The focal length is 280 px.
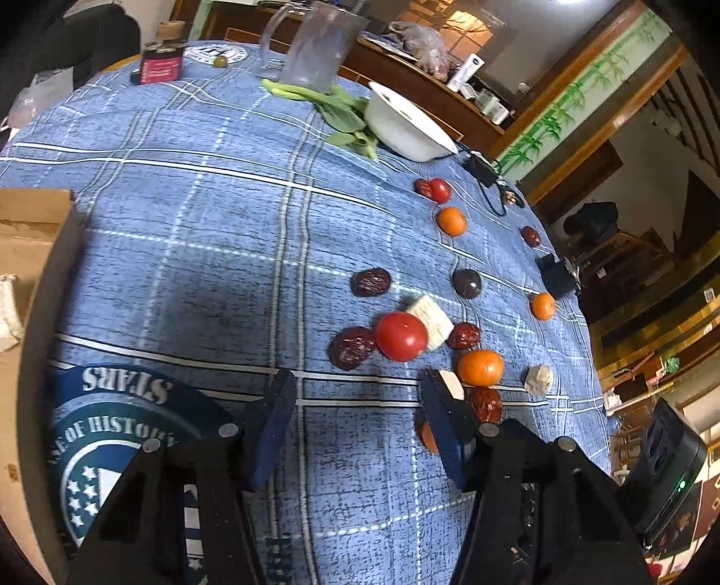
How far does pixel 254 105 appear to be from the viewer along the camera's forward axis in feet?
0.78

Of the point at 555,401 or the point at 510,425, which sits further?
the point at 555,401

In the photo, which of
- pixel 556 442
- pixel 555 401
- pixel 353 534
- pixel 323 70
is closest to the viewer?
pixel 556 442

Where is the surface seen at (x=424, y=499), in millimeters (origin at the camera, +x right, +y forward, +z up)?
(40, 133, -118)

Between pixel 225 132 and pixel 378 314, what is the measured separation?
0.20 meters

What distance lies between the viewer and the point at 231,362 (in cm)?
12.4

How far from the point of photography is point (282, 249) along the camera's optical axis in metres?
0.17

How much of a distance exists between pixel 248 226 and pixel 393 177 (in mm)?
181

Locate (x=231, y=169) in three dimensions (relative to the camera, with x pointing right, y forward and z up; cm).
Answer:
(-9.7, 17.6, 10.2)

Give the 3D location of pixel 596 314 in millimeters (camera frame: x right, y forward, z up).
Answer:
(2215, 1862, -102)

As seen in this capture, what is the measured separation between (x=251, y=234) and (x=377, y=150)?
0.725 feet

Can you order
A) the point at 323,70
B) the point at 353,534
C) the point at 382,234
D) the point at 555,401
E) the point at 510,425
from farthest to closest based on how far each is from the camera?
1. the point at 323,70
2. the point at 555,401
3. the point at 382,234
4. the point at 510,425
5. the point at 353,534

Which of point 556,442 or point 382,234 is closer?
point 556,442

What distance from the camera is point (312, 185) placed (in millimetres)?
208

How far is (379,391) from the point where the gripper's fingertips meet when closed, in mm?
33

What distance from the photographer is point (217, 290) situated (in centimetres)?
13.6

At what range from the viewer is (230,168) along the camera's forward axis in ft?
0.58

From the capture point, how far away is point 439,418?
90 millimetres

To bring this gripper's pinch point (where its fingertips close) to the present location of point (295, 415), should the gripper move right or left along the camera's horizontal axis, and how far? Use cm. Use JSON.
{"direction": "left", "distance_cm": 3.1}

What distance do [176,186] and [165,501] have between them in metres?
0.18

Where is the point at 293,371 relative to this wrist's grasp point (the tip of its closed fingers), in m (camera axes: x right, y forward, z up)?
(-0.033, 0.007, 0.000)

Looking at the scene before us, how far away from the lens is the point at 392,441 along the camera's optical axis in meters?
0.14

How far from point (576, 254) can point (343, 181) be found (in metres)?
3.35

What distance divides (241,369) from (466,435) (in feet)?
0.34

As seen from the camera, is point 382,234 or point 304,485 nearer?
point 304,485

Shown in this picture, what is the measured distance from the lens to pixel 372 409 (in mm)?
148

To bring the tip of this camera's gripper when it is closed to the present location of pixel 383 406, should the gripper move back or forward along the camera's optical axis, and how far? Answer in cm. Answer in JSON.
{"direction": "forward", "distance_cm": 2.2}
